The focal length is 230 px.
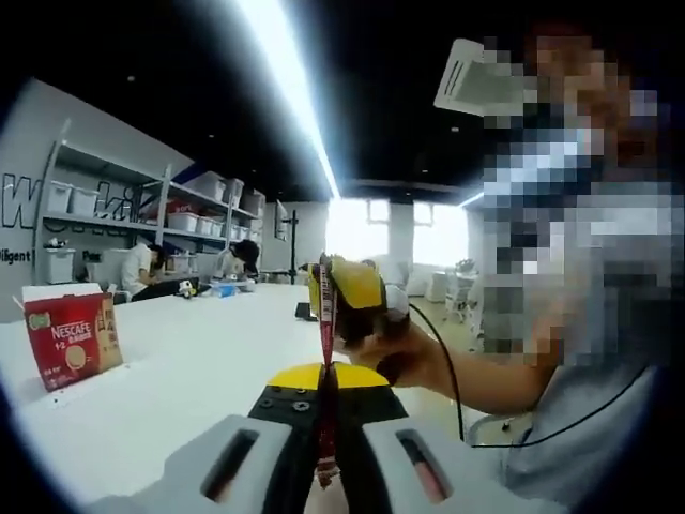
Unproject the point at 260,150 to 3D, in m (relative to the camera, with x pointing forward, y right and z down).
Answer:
(3.092, -1.154, -1.695)

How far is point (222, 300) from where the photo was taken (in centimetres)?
111.0

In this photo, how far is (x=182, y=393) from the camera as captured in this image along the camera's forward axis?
28.7cm

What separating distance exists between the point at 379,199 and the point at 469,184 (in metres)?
2.141

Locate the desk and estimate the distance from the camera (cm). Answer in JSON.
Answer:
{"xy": [202, 375], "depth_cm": 37.1}

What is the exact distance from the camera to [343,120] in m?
2.373

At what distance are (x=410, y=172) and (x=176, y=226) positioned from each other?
393.5cm

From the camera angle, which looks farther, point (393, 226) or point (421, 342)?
point (393, 226)

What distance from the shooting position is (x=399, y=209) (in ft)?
16.621

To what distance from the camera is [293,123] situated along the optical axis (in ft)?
7.979

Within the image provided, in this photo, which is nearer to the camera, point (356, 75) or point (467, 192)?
point (356, 75)

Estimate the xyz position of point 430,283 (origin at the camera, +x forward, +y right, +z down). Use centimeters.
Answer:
(485.3, 220.7, 54.4)

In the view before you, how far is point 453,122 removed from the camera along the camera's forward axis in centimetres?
201.5

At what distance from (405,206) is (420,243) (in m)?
0.950

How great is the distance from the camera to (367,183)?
464.4cm

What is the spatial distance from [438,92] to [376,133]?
1.244 metres

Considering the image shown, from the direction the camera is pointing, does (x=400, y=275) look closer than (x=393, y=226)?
Yes

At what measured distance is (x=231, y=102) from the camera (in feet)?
6.006
